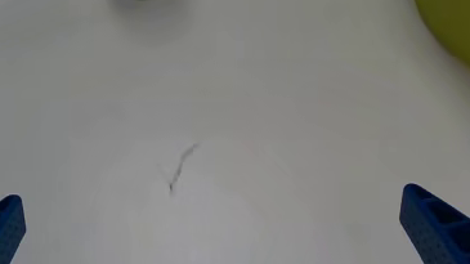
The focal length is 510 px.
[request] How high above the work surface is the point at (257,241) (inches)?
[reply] 0.0
